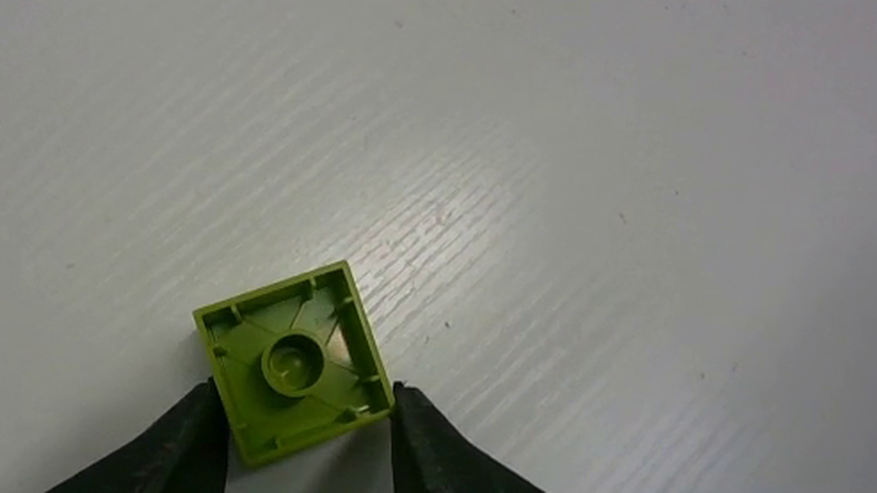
The small yellow-green plastic brick at column 301, row 378 width in centimeters? Tell me briefly.
Just about 3.1 cm.

I'd like the distance from the camera to the small yellow-green plastic brick at column 301, row 378. Give it in centimeters. Tell me briefly.
It's about 14.2 cm away.

